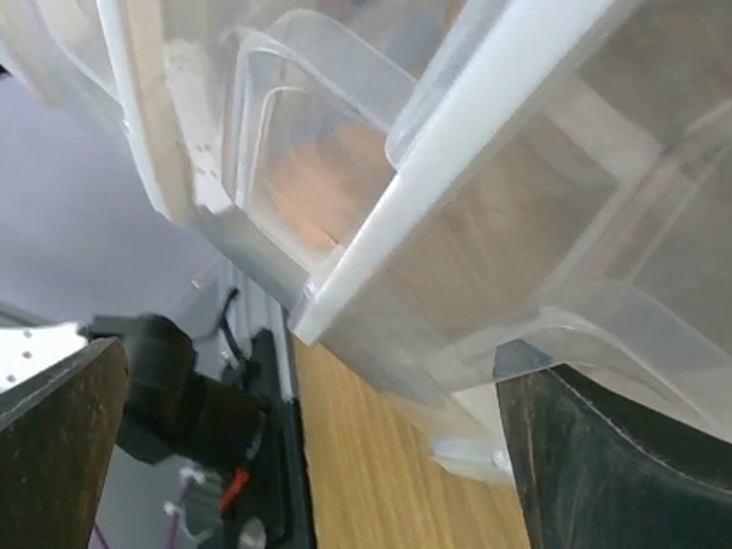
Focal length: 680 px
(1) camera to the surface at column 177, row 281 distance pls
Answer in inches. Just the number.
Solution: 30.6
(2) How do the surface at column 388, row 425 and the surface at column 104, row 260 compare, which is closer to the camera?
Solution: surface at column 388, row 425
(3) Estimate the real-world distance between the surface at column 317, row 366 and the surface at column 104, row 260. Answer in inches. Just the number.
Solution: 13.6
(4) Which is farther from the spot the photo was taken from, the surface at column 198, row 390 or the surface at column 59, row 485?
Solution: surface at column 198, row 390
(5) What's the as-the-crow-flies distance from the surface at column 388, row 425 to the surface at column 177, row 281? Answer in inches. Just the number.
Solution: 16.8
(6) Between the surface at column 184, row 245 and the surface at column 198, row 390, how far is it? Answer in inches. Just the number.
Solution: 11.7
